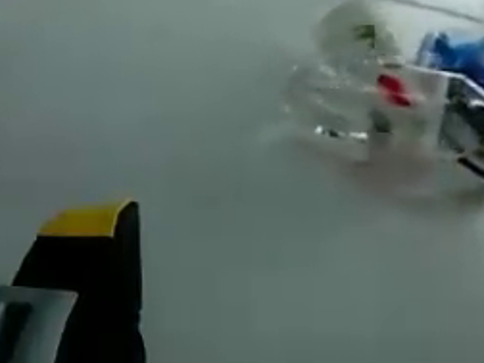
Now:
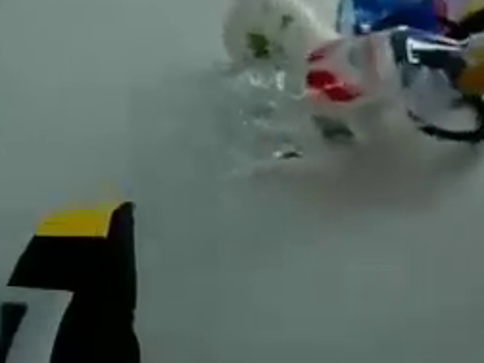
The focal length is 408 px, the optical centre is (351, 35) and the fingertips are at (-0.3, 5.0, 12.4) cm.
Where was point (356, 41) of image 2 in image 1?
[425, 71]
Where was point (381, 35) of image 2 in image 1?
[444, 74]
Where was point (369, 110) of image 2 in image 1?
[417, 125]
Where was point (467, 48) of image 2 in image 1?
out of view
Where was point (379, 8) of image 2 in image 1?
[453, 58]
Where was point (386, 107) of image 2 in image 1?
[427, 131]
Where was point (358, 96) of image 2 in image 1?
[411, 114]
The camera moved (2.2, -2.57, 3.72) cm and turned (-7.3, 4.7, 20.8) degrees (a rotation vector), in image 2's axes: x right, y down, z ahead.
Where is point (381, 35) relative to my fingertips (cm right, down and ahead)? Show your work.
Same point in image 1: (444, 74)
Lens distortion: small
Without the rotation = (444, 74) rotated by (7.3, -4.7, -20.8) degrees = (408, -6)
Disparity in y = -6 - 35 = -41 px
Pixels from centre = -6 - 35 = -41 px
Depth = (focal length * move down - pixels from centre * move ahead) / disparity = (408 * (-2.57) - (-41) * 3.72) / (-41) = (-1048.56 - (-152.52)) / (-41) = -896.04 / (-41) = 21.9 cm
Right of the camera = (x - centre x) * depth / focal length = (381 - 351) * 21.9 / 408 = 1.6 cm
Down from the camera = (y - centre y) * depth / focal length = (35 - 35) * 21.9 / 408 = 0.0 cm
Offset = (right, down, depth) - fingertips = (1.6, 0.0, 21.9) - (-0.3, 5.0, 12.4) = (1.9, -5.0, 9.5) cm
Would closing now pinch that exact spot? no
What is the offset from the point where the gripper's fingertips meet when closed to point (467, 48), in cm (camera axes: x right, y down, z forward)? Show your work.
Same point in image 1: out of view, so can't triangulate
Depth ~ 21.7 cm
Right of the camera ~ 6.4 cm
Down from the camera ~ 0.7 cm
Offset = (right, down, depth) - fingertips = (6.4, 0.7, 21.7) - (-0.3, 5.0, 12.4) = (6.7, -4.3, 9.3) cm
Would closing now pinch that exact spot? no
